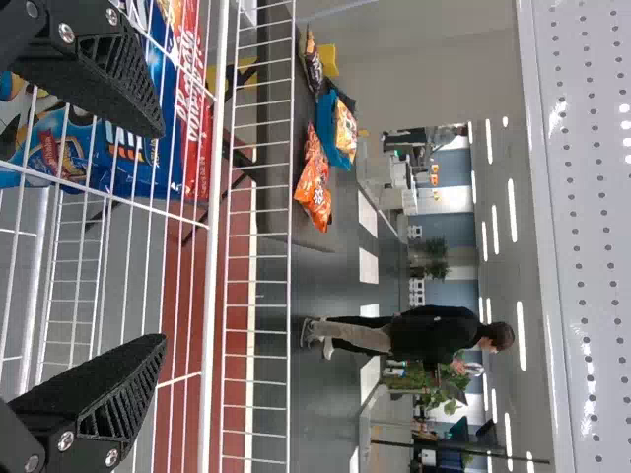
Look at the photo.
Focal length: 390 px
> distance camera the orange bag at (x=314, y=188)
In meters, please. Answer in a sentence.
Along the camera's viewing axis, the orange bag at (x=314, y=188) is 1.258 m out.
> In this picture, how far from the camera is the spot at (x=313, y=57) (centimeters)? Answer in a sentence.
The distance from the camera to the spot at (x=313, y=57) is 132.4 cm.
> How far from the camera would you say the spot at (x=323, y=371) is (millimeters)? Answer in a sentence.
Seen from the camera, the spot at (x=323, y=371) lies at a depth of 3890 mm.
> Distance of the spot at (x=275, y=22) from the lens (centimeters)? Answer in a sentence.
The camera is separated from the spot at (x=275, y=22) by 116.8 cm.
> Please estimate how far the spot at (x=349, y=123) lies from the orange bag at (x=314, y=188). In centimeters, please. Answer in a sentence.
From the spot at (x=349, y=123) to the orange bag at (x=314, y=188) it is 41.9 cm.
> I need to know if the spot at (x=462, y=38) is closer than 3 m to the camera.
yep
